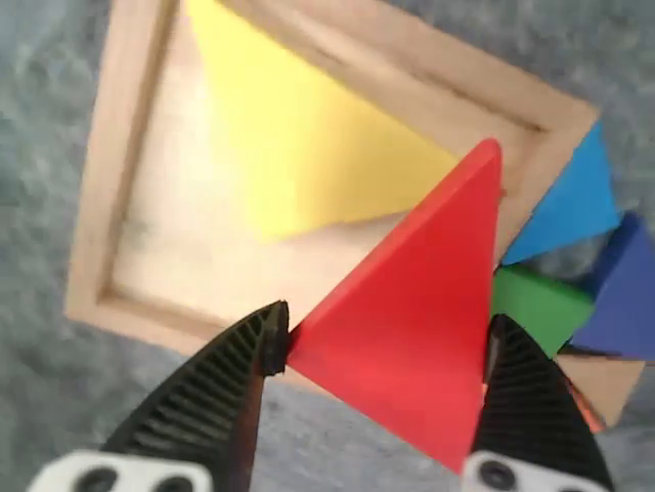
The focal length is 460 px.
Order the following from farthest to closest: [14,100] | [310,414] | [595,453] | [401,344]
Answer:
1. [310,414]
2. [14,100]
3. [401,344]
4. [595,453]

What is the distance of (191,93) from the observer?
13.0 cm

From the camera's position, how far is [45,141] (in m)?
0.142

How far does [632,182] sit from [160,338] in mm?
164

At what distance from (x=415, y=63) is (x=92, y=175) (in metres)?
0.097

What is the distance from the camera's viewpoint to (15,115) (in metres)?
0.138

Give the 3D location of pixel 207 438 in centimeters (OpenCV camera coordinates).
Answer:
(-2.0, 3.4, 8.1)

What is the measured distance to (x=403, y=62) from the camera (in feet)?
0.391

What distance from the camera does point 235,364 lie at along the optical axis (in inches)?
3.97

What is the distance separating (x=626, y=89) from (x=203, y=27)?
0.114 meters

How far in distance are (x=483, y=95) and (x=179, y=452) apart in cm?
10.8

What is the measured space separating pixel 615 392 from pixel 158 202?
17.3 cm

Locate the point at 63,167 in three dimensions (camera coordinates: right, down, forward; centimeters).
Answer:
(-8.1, -2.3, 14.6)

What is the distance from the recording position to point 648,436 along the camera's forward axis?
0.622 ft

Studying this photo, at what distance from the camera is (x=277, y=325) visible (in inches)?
4.42

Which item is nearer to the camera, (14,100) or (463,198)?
(463,198)

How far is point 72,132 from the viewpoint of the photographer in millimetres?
140

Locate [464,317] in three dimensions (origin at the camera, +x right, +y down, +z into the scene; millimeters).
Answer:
(34, 18, 111)

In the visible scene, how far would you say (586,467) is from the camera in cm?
7.7

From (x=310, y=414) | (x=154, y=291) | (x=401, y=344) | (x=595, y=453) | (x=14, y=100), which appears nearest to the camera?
(x=595, y=453)

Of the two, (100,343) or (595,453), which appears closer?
(595,453)

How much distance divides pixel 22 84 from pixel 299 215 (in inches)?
3.47

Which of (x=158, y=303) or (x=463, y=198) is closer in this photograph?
(x=463, y=198)
